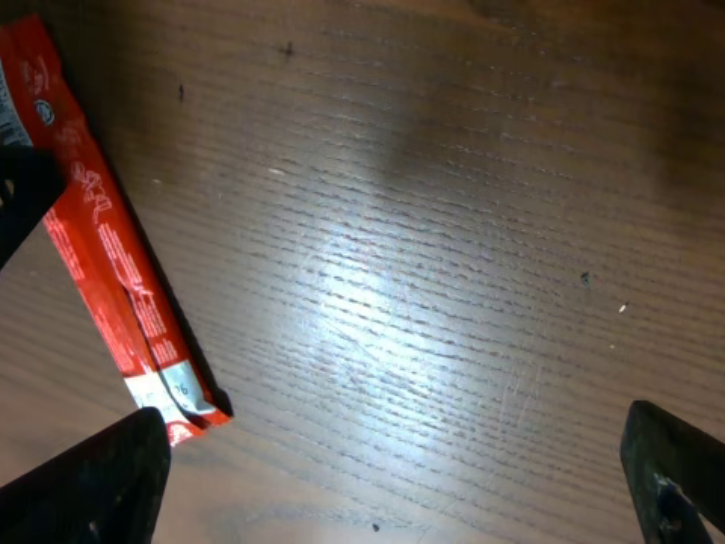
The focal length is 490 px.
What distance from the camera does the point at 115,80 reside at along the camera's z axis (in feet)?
0.518

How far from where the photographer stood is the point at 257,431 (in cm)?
19.7

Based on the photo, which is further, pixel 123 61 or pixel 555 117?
pixel 123 61

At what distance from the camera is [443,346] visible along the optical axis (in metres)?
0.161

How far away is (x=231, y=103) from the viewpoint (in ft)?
0.492

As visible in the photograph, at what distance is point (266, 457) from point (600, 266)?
146 millimetres

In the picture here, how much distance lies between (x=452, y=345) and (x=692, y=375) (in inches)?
2.85

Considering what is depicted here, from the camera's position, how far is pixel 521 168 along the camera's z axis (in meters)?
0.134

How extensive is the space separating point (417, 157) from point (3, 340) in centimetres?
19.7

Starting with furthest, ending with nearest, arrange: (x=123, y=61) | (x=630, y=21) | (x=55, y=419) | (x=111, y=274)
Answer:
(x=55, y=419) → (x=111, y=274) → (x=123, y=61) → (x=630, y=21)

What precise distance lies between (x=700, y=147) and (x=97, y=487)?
5.90 inches

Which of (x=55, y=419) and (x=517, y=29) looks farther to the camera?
(x=55, y=419)

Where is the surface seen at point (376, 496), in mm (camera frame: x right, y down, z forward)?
(6, 88, 192)

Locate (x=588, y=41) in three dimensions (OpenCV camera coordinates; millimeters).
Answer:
(57, -58, 119)

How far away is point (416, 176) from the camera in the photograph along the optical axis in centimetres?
14.3

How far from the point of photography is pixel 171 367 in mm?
189

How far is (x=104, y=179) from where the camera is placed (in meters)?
0.169

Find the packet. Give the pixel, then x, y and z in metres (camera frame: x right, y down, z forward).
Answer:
(104, 259), at (-0.091, -0.005, 0.178)
